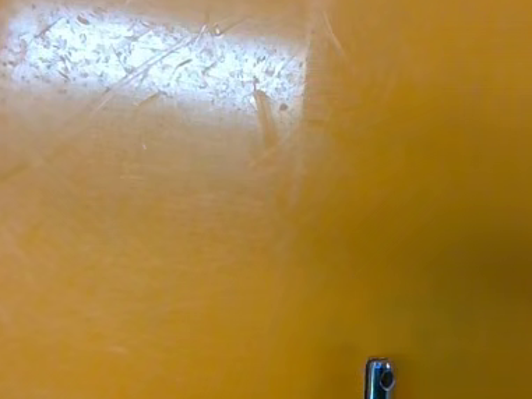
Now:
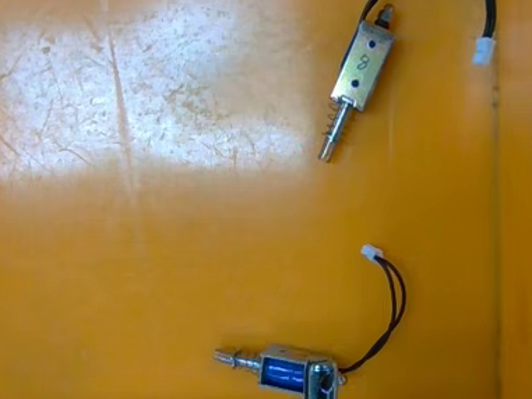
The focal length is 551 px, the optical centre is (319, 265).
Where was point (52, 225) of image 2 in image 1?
out of view
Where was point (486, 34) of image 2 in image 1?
out of view
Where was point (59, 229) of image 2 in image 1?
out of view
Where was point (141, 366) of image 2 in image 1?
out of view
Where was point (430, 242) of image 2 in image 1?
out of view
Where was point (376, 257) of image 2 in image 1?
out of view
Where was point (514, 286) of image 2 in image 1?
out of view
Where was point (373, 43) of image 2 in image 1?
out of view
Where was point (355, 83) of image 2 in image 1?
out of view
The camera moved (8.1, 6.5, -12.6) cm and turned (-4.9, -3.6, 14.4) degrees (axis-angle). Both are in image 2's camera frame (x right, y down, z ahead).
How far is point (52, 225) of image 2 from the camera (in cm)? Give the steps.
Match in image 1: out of view, so can't triangulate
Depth by eye ≈ 24.1 cm
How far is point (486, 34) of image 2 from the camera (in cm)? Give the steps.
Match in image 1: out of view, so can't triangulate
Depth by eye ≈ 18.3 cm
